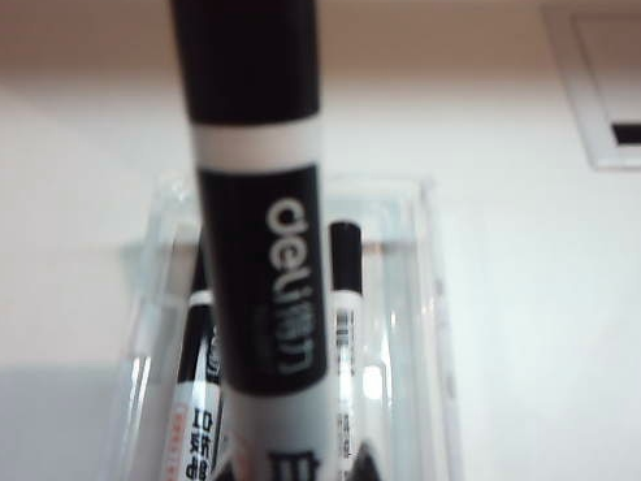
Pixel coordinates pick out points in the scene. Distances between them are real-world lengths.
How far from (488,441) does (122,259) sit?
0.15m

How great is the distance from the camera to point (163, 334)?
21.7cm

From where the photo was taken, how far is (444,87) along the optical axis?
0.937ft

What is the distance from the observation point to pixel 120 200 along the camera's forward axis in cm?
25.3

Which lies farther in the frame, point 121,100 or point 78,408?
point 121,100

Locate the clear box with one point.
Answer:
(433,310)

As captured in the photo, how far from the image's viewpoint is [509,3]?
31.9cm

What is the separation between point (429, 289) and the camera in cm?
22.6

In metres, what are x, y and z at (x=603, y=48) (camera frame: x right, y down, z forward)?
(0.147, -0.100, 0.298)

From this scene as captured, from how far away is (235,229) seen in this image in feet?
0.21

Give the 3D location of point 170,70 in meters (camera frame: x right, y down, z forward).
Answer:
(-0.073, -0.083, 0.295)

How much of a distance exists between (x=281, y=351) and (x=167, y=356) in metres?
0.15

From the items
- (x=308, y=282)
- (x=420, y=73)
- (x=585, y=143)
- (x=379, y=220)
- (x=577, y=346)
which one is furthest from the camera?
(x=420, y=73)

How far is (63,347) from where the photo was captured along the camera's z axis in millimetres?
218

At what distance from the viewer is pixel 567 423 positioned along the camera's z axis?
19.9 cm

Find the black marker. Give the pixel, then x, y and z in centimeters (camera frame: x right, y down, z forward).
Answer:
(258, 245), at (-0.7, 0.0, 6.6)

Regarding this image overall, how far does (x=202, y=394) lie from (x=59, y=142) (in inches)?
5.71

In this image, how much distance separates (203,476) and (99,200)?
0.13m

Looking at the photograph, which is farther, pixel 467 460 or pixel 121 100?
pixel 121 100
